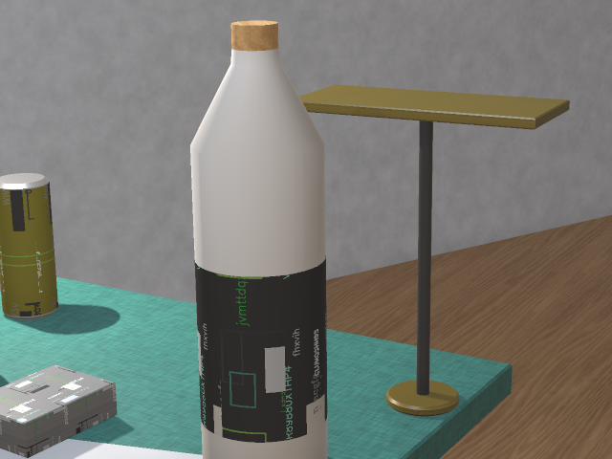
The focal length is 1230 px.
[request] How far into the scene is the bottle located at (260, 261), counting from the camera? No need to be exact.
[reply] around 31 in
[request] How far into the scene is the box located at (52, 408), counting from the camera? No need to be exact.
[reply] around 35 in
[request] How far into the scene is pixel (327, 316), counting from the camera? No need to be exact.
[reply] around 140 in
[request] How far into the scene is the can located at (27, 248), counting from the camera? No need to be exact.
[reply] around 45 in
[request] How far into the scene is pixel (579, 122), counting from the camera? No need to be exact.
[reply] around 173 in
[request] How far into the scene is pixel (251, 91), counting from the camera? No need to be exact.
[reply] around 30 in
